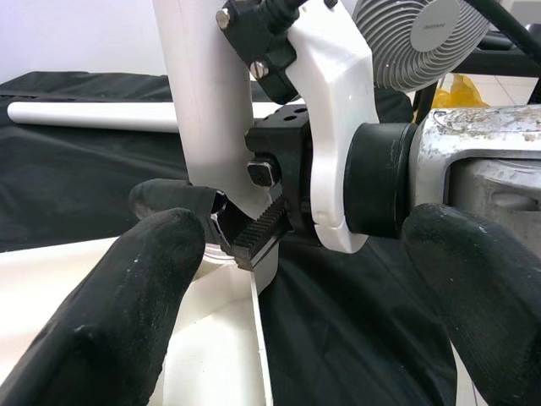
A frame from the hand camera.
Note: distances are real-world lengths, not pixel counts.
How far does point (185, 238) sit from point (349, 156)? 6.7 centimeters
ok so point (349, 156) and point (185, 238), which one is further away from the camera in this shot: point (349, 156)
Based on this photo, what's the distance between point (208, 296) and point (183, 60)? 13.1 centimeters
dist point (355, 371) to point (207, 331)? 8.7 centimeters
